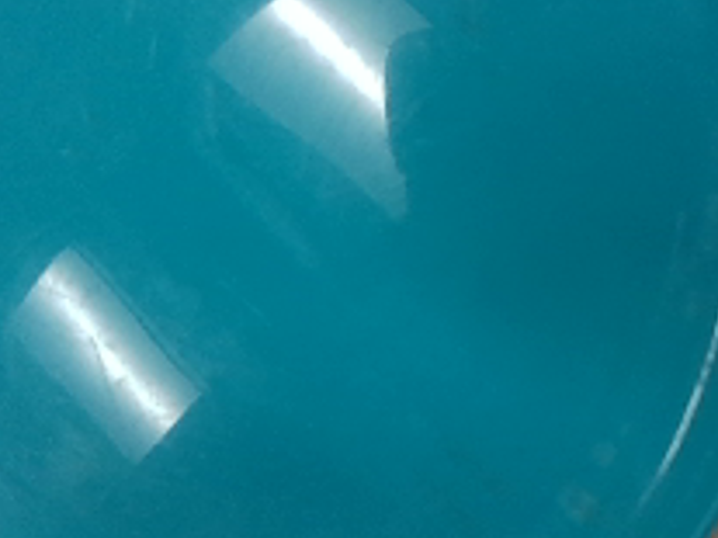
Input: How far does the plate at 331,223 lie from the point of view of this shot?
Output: From the lens, the plate at 331,223 is about 12.1 centimetres away.
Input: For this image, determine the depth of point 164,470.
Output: Along the camera's viewing axis, point 164,470 is 14.0 centimetres out.
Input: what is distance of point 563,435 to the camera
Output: In camera coordinates, point 563,435 has a depth of 11.5 centimetres.
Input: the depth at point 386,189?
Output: The distance from the camera to point 386,189 comes out to 11.6 centimetres.
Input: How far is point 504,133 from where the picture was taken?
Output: Relative to the camera, point 504,133 sits at a depth of 10.9 centimetres.
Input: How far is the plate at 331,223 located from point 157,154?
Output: Going straight from the plate at 331,223 to point 157,154 covers 2.3 centimetres.
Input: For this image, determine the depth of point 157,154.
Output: The distance between the lens and point 157,154 is 12.8 centimetres.
